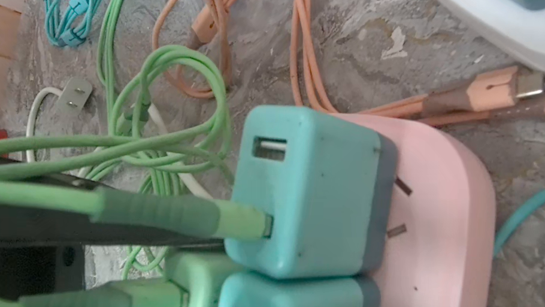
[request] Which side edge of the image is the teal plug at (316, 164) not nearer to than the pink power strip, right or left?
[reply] right
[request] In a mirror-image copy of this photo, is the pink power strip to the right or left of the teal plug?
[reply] left
